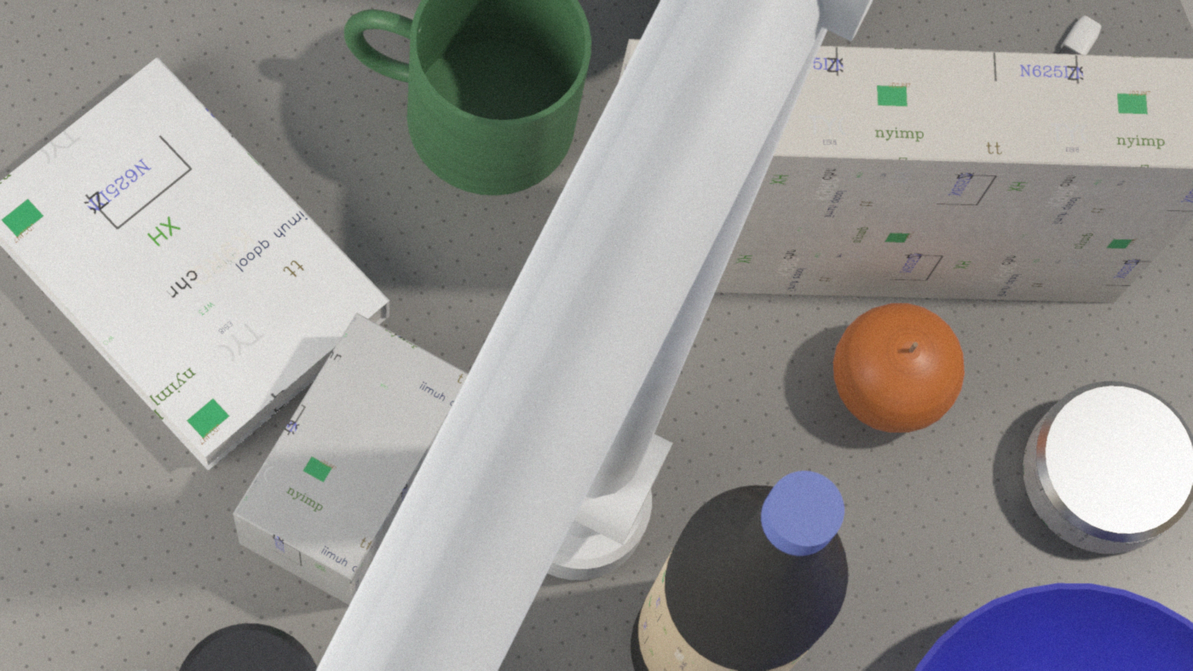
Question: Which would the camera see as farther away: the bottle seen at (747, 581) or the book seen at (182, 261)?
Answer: book

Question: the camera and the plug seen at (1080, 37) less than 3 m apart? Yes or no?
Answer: Yes.

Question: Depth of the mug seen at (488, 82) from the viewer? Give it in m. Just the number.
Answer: 1.33

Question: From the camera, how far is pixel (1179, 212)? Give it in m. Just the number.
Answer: 1.19

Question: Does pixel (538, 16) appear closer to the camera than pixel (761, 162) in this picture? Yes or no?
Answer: No.

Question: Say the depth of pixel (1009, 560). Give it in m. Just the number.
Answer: 1.28

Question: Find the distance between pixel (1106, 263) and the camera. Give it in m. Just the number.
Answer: 1.26

